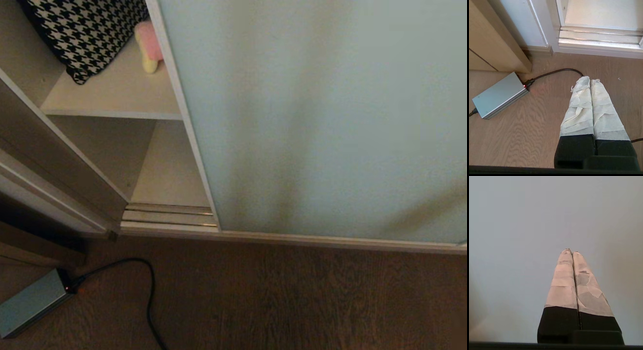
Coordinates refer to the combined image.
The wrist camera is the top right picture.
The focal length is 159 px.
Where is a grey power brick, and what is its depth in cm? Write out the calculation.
Location: (499, 95)
Opposite edges: (477, 111), (521, 82)
Size in pixels = sqrt((521 - 477)**2 + (111 - 82)**2) = 53 px
Physical size ~ 21.1 cm
Distance from the camera = focal length * physical size / size in pixels = 159 * 21.1 / 53 = 63.3 cm
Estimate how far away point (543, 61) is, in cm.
76.3
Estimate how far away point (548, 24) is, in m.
0.578
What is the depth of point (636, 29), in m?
0.710
